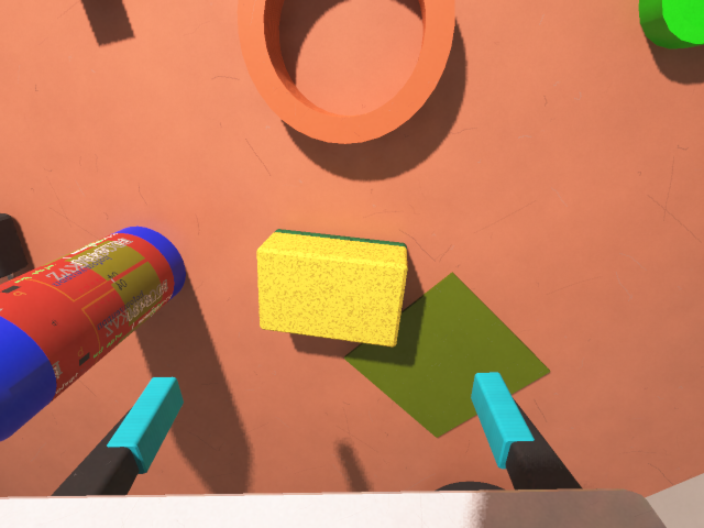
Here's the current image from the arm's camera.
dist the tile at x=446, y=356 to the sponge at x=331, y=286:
0.108 meters
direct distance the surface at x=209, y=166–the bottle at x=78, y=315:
0.109 meters
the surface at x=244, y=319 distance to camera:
0.273 meters
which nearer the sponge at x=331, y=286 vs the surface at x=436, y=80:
the surface at x=436, y=80
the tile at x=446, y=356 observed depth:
0.261 meters
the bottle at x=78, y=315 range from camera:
0.178 meters
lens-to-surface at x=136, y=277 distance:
0.217 meters
